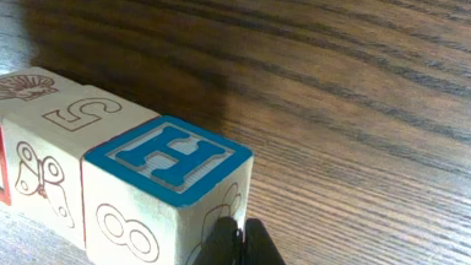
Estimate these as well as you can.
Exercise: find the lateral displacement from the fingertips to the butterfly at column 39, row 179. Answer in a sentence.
It's 2.0 inches left.
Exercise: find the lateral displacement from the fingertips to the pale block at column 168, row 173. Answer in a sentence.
It's 0.6 inches left.
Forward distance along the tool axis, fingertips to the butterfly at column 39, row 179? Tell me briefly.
Approx. 0.4 inches.
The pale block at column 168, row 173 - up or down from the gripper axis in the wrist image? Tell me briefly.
Looks like up.
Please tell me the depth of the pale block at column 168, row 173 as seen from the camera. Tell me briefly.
3.5 inches, roughly.
